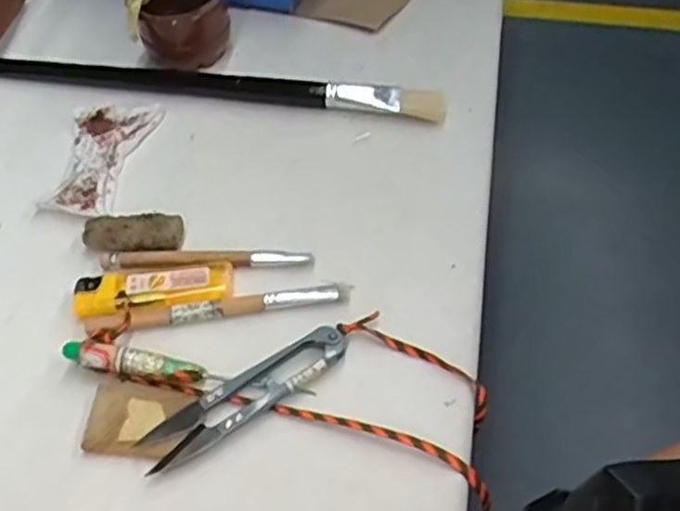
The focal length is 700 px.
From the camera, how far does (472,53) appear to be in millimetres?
481

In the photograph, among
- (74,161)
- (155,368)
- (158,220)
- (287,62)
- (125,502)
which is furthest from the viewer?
(287,62)

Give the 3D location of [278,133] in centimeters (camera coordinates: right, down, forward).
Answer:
(-3.9, -7.7, 44.2)

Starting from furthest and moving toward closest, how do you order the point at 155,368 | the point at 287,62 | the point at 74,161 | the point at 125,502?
the point at 287,62 → the point at 74,161 → the point at 155,368 → the point at 125,502

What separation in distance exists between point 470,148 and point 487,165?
0.048 ft

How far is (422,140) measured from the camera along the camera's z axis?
1.416 feet

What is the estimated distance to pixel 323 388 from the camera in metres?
0.328

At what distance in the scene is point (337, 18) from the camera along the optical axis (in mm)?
519

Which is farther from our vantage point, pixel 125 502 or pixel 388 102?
pixel 388 102

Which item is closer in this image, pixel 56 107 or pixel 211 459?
pixel 211 459

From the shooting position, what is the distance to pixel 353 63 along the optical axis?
1.606 ft

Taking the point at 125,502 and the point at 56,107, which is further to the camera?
the point at 56,107

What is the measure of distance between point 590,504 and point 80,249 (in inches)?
10.98

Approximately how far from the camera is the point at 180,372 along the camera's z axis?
320 mm

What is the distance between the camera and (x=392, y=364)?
1.097ft

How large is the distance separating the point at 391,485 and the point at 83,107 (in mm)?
308

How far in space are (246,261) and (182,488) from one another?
122mm

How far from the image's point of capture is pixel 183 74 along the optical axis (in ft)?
1.496

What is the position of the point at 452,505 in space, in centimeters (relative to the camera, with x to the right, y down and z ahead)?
(4.7, 10.5, 29.4)

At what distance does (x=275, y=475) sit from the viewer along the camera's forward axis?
30.0 cm

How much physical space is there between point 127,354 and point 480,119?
0.258 meters

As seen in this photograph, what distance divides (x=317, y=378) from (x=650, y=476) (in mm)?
150

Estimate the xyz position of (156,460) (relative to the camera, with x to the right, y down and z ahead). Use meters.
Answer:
(-0.079, 0.088, 0.302)
